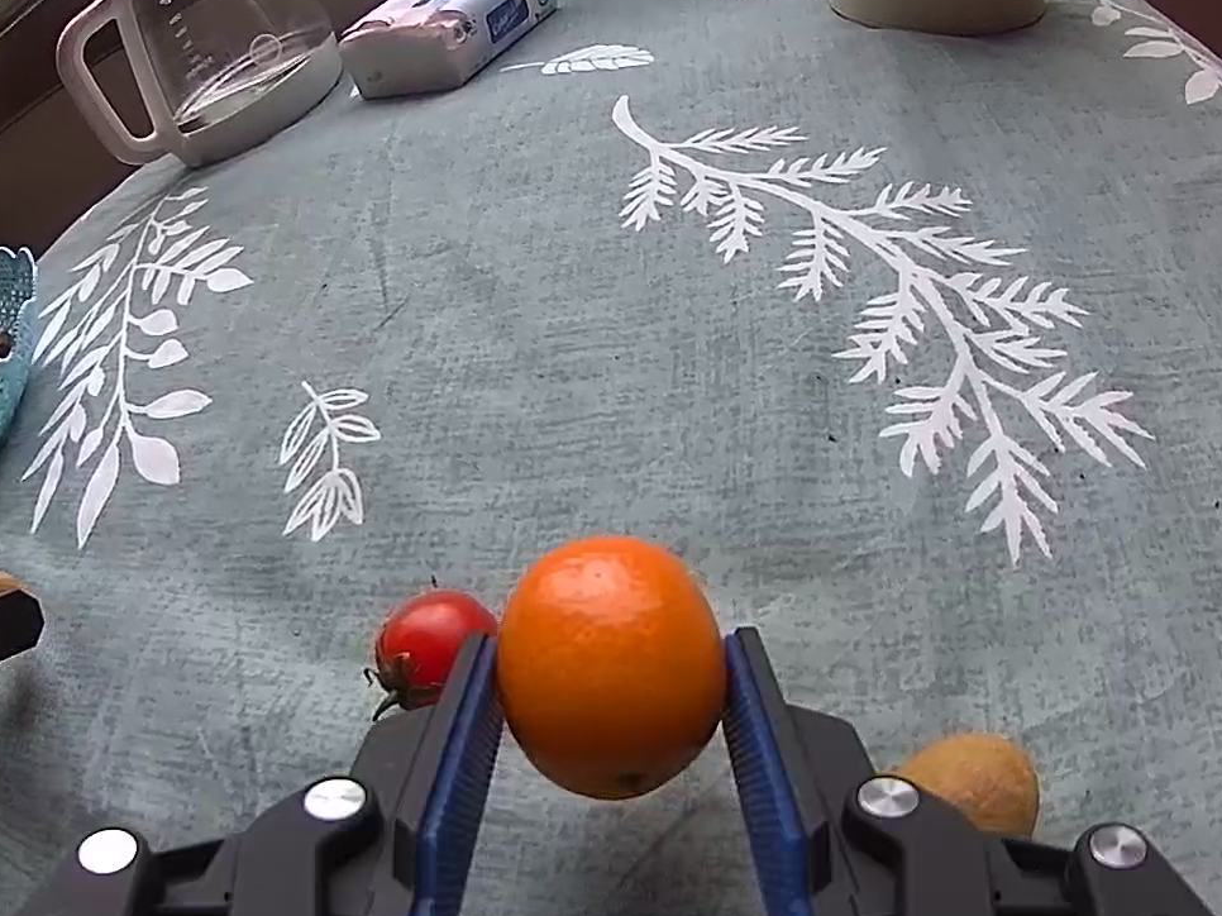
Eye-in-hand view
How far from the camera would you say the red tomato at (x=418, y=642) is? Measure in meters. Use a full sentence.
Looking through the camera, the red tomato at (x=418, y=642) is about 0.151m away.

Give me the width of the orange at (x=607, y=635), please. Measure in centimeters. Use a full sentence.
The span of the orange at (x=607, y=635) from edge to edge is 3.3cm.

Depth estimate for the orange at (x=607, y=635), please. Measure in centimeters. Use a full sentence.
The z-distance from the camera to the orange at (x=607, y=635) is 10.4cm.

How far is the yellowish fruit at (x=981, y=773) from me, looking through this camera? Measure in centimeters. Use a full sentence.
From the lens, the yellowish fruit at (x=981, y=773) is about 10.3cm away.

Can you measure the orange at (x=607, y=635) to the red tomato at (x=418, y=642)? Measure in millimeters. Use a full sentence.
The distance from the orange at (x=607, y=635) to the red tomato at (x=418, y=642) is 62mm.

